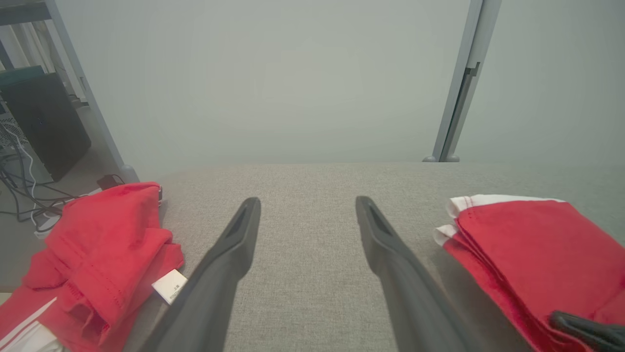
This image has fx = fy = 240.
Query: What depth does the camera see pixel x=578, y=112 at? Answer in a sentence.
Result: The z-distance from the camera to pixel x=578, y=112 is 64.9 centimetres.
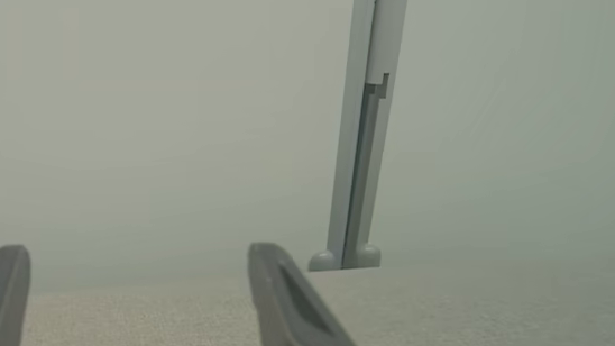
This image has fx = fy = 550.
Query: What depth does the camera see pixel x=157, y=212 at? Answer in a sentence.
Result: The z-distance from the camera to pixel x=157, y=212 is 75.6 centimetres.
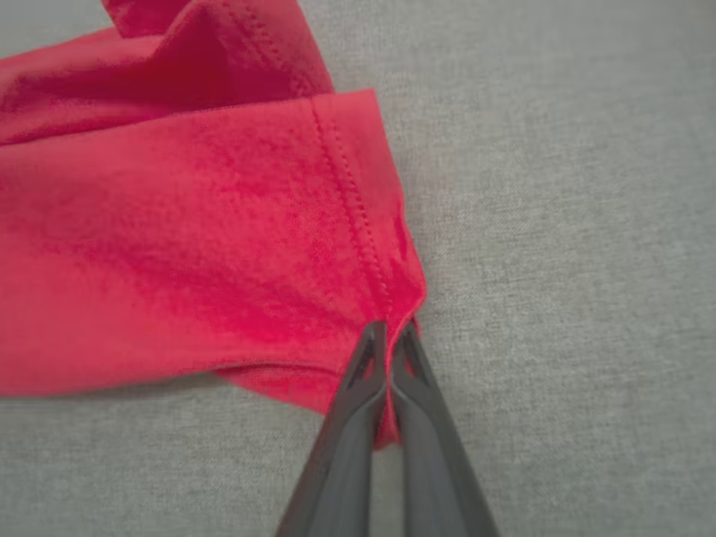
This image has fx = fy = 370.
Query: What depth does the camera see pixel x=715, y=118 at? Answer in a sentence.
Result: The z-distance from the camera to pixel x=715, y=118 is 10.9 centimetres.
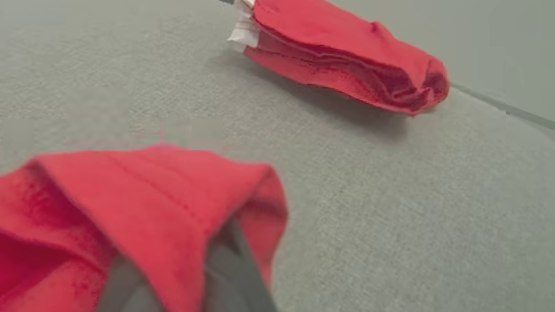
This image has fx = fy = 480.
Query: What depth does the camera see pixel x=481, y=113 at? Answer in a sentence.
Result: The z-distance from the camera to pixel x=481, y=113 is 41.8 centimetres.
